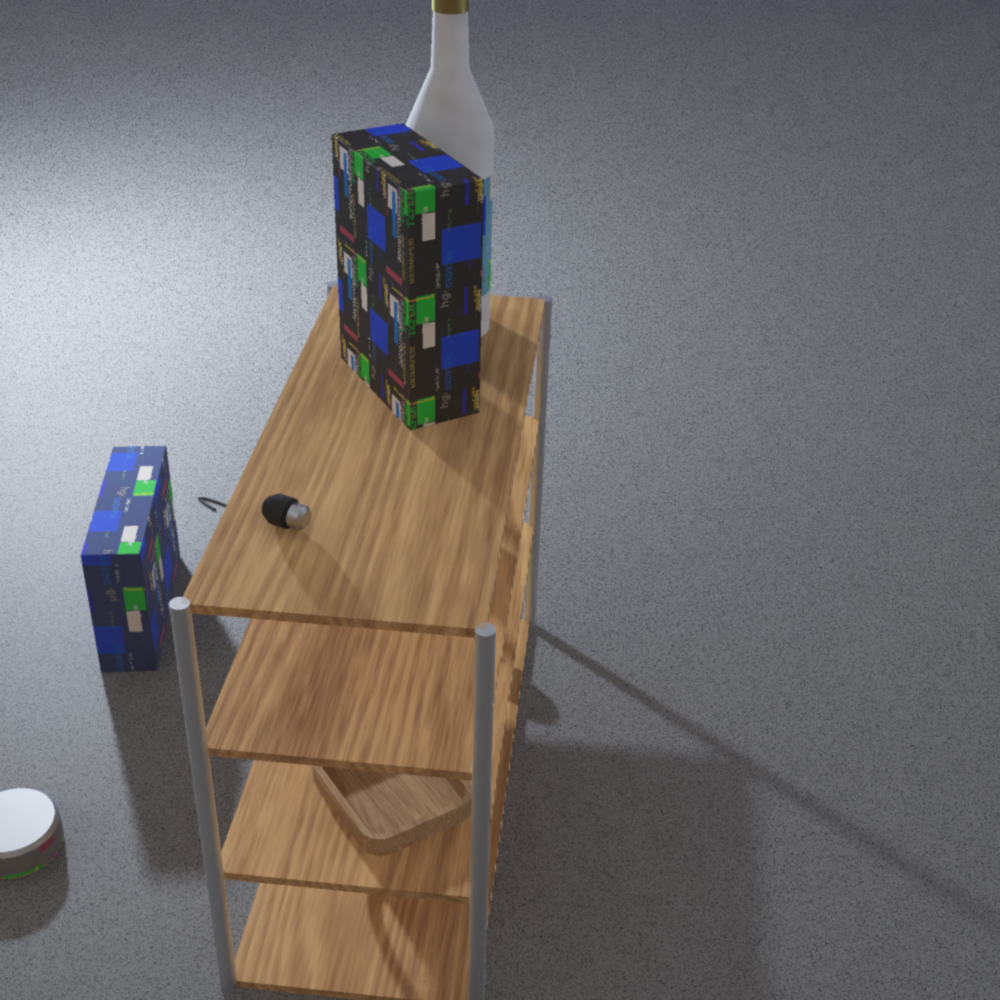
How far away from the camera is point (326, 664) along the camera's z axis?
108.5cm

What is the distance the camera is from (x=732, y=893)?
49.25 inches

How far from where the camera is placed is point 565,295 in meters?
2.28

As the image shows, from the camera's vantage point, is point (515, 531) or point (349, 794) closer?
point (349, 794)

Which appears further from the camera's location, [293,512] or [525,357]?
[525,357]

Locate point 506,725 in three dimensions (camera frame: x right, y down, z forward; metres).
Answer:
(0.007, 0.229, 1.414)

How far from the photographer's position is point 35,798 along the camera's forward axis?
1.28 metres

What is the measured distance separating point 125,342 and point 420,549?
125.3 centimetres

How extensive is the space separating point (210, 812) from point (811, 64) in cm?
287.4

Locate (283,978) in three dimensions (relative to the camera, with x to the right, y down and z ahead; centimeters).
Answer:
(-18.0, 39.7, 115.4)

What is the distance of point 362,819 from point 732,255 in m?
1.56

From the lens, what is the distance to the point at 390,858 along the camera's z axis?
1094mm

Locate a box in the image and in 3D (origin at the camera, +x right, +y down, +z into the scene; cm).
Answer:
(409,272), at (-6.8, -17.2, 104.9)

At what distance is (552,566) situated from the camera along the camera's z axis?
165.6cm

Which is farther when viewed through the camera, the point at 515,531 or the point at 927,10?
the point at 927,10

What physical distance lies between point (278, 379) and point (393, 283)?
3.182 feet

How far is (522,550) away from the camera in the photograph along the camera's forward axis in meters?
1.44

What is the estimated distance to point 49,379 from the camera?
78.81 inches
